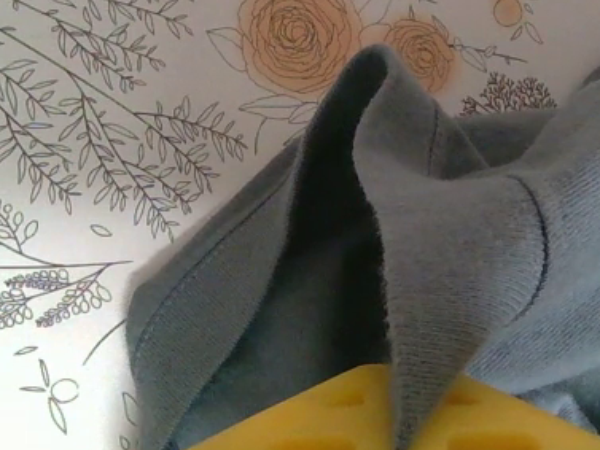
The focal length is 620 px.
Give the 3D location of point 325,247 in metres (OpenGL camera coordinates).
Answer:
(0.008, -0.006, -0.179)

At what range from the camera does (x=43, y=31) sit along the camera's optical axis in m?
0.18

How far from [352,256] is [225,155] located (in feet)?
0.16

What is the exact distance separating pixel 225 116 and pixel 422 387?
0.428 ft

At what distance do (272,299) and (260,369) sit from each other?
1.9 centimetres

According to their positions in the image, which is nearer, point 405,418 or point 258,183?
point 405,418

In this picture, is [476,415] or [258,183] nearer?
[476,415]

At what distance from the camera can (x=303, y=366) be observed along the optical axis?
0.18m

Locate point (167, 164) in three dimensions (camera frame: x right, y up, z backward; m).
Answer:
(-0.038, 0.018, -0.187)

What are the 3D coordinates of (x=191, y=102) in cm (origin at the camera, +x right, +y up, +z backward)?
(-3.2, 3.7, -18.8)

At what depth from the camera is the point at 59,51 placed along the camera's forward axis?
17.9cm

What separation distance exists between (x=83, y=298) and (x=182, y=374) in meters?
0.04

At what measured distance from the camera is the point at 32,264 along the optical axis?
18.0cm

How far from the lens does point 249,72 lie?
0.19 m

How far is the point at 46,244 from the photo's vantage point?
18.0 cm

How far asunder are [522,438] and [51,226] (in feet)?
0.48

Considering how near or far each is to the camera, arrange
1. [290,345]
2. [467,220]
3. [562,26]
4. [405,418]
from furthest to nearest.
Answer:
[562,26] → [290,345] → [467,220] → [405,418]

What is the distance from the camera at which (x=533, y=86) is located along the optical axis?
219 millimetres

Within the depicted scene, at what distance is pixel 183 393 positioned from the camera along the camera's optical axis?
0.576ft

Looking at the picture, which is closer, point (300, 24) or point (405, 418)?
point (405, 418)

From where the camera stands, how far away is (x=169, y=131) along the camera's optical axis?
18.7 centimetres

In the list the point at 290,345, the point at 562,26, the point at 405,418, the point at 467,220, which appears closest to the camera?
the point at 405,418

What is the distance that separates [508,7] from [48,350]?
0.611ft
